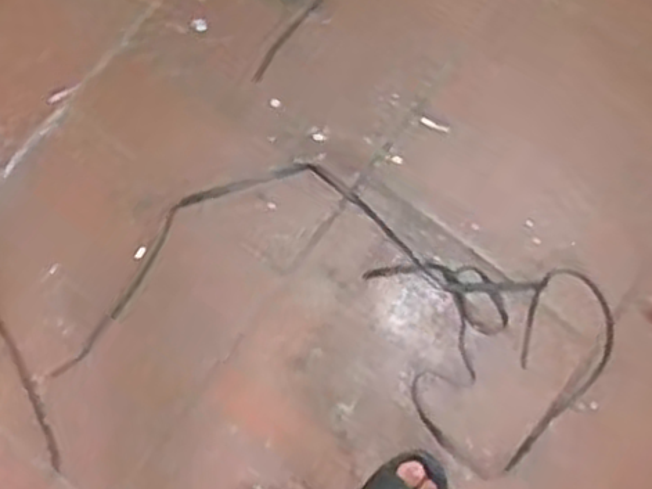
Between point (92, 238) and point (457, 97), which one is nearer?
point (92, 238)

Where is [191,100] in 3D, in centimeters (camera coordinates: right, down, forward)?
(-19.5, -20.8, 139.3)

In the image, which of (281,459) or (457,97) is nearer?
(281,459)

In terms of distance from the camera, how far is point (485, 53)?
1.51 m

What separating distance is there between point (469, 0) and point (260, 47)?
0.33 meters

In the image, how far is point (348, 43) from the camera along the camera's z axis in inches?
57.13

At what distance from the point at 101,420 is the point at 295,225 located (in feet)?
1.23

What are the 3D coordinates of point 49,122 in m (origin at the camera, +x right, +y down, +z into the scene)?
(-0.393, -0.172, 1.350)

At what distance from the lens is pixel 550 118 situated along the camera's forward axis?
5.143ft

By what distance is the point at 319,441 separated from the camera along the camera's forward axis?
1355 millimetres

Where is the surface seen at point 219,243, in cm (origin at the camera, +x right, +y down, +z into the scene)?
(-15.3, -0.3, 138.1)

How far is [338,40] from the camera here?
145.5 centimetres

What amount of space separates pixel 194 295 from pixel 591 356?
0.56 m

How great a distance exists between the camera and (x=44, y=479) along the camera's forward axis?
126.6 cm

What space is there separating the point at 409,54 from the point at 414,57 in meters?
0.01

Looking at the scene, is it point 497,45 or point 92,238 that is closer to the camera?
point 92,238

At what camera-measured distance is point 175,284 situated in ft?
4.44

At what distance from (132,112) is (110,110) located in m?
0.03

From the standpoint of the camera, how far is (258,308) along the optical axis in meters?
1.37

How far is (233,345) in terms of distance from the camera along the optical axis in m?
1.35

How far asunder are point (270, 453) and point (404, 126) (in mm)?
503
